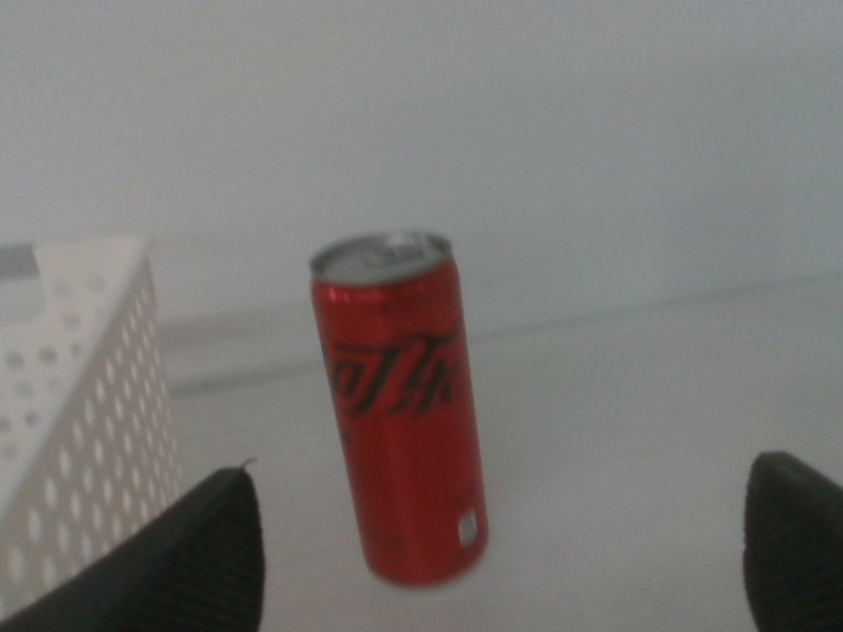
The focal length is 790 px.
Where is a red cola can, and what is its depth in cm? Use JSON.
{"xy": [404, 413], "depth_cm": 30.0}
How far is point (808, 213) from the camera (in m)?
0.597
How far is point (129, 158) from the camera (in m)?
0.475
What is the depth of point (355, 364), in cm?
29.2
